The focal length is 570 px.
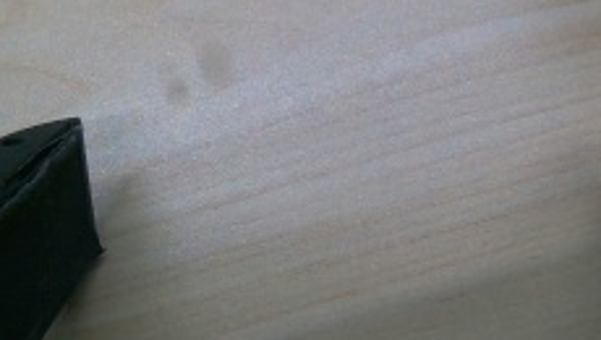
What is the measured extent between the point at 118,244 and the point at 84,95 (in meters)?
0.03

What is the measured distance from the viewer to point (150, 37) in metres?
0.11

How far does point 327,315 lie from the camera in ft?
0.31

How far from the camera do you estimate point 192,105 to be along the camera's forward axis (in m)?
0.10

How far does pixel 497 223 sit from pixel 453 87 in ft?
0.08

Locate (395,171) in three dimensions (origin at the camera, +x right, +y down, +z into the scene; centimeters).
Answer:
(1.7, 0.0, 10.0)

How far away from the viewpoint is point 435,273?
0.10 meters

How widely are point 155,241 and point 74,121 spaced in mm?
26

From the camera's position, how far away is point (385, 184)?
10.0 centimetres

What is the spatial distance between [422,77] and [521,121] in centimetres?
2.0

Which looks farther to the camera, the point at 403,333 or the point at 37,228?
the point at 403,333

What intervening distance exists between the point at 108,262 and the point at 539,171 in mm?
76

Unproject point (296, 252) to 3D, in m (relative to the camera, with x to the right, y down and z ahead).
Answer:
(-0.001, 0.014, 0.097)

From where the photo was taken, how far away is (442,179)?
99mm

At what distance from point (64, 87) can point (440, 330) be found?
79 mm

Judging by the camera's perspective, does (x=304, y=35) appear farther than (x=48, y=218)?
Yes

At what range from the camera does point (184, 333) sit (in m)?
0.10

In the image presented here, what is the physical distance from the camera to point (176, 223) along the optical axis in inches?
3.90

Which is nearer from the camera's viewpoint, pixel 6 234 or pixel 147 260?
pixel 6 234

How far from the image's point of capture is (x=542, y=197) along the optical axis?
98mm

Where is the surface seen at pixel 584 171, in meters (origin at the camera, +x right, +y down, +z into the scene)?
(0.050, 0.000, 0.099)
